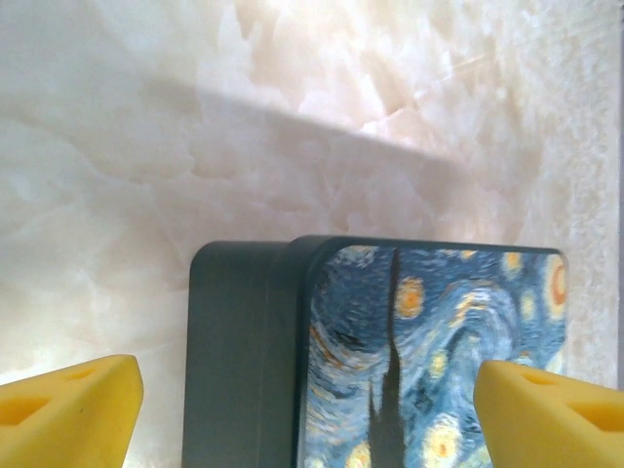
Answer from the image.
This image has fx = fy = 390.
larger camera distance the spot at (62, 120) or the spot at (184, 208): the spot at (184, 208)
the spot at (143, 16) depth value: 13.8 cm
depth of the spot at (521, 24): 33.2 cm
distance camera to the spot at (244, 259): 11.7 cm
estimated depth of the spot at (410, 421): 11.5 cm
the spot at (384, 170) range from camera: 22.0 cm
